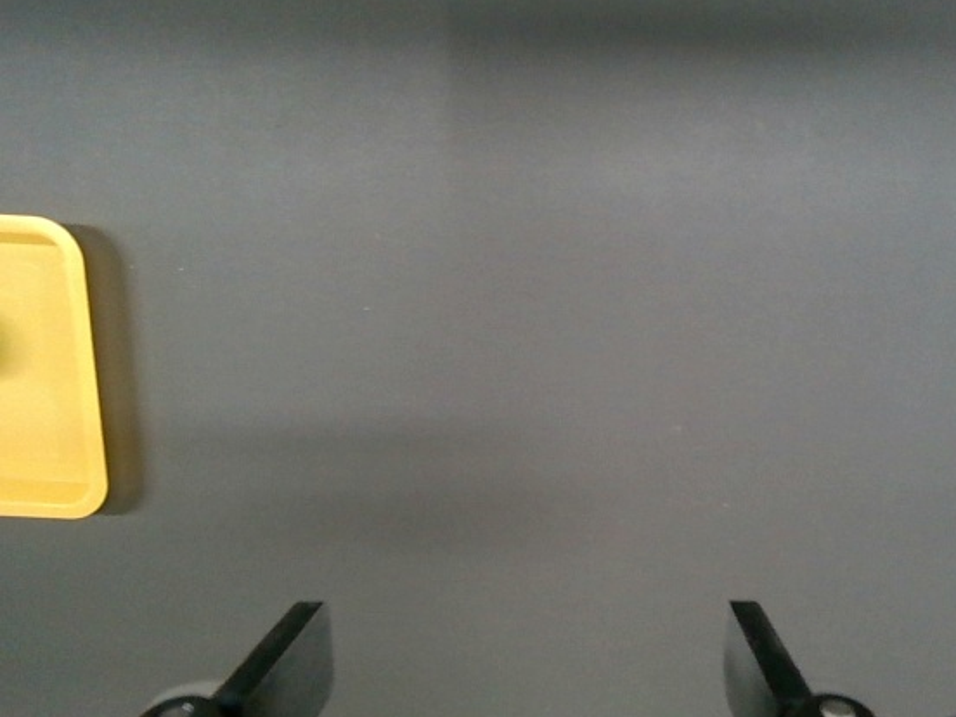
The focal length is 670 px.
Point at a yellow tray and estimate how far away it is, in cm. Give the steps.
Position in the image: (52, 437)
Opposite edges: (53, 224), (53, 516)
Apparent size = 516 − 224 = 292 px
Physical size ≈ 25.9 cm
Depth = focal length × physical size ÷ apparent size = 670 × 25.9 ÷ 292 = 59.4 cm
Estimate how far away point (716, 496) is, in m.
0.61
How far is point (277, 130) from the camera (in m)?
0.55
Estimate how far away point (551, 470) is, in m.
0.61
